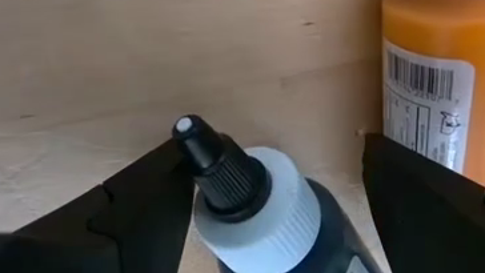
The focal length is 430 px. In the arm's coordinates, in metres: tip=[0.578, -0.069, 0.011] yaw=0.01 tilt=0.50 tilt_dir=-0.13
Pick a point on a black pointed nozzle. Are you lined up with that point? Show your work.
Black pointed nozzle: pixel (232, 180)
Where the gripper would land: (261, 136)
Offset right in the image ≈ -0.022 m
Offset up in the image ≈ 0.010 m, after correcting for the viewing angle (in raw pixels, the point is below the landing spot)
Image right, in the arm's axes = (cos(yaw), sin(yaw)) = (cos(0.01), sin(0.01)) = (1.000, 0.010)
Image up, in the arm's axes = (-sin(yaw), cos(yaw)) = (-0.010, 1.000)
Move = offset right · image right + offset up · image up = -0.022 · (1.000, 0.010) + 0.010 · (-0.010, 1.000) = (-0.022, 0.010) m
Target = tip + move = (0.578, -0.069) + (-0.022, 0.010) = (0.556, -0.059) m
Length of the move = √((-0.022)² + 0.010²) = 0.024 m
Lined up (within 0.02 m)? 0.024 ≥ 0.02, so no
